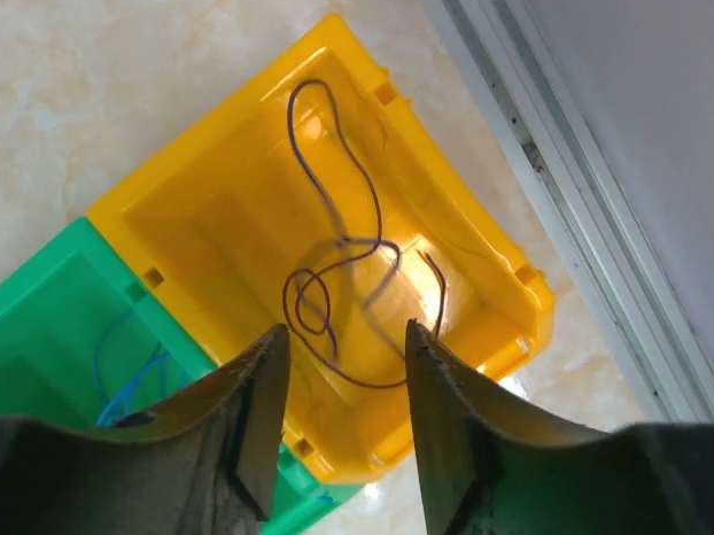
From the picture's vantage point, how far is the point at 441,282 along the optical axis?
0.830ft

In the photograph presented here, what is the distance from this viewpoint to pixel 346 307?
253 millimetres

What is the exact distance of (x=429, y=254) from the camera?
0.824ft

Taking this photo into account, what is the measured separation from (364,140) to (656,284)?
197 millimetres

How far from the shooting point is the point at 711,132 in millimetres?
206

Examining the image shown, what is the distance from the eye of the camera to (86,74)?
235 millimetres

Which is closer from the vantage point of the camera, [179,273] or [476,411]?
[476,411]

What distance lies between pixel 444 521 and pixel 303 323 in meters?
0.175

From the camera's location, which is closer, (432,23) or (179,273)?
(179,273)

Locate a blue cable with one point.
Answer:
[127, 390]

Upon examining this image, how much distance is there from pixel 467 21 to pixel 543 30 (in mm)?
49

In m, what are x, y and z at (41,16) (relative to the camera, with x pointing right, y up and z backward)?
(-0.162, 0.129, -0.231)

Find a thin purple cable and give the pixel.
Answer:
[343,240]

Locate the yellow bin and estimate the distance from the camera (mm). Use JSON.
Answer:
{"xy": [199, 199], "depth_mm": 220}

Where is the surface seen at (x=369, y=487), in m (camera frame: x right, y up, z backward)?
(0.007, -0.133, -0.269)

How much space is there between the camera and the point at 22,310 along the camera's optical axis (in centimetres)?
17.9

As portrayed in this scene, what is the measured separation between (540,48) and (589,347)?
0.180 meters

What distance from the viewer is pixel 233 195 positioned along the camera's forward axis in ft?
0.794

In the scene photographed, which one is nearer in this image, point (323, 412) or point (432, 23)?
point (323, 412)

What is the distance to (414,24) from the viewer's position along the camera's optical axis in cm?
24.0
